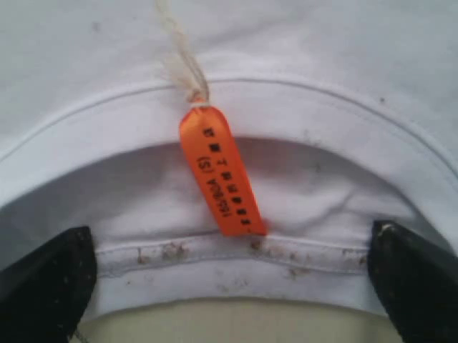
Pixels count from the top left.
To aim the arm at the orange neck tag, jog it 0.4 centimeters to the left and 3.2 centimeters up.
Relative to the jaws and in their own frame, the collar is 0.2 centimeters to the right, 1.0 centimeters down and 0.4 centimeters forward.
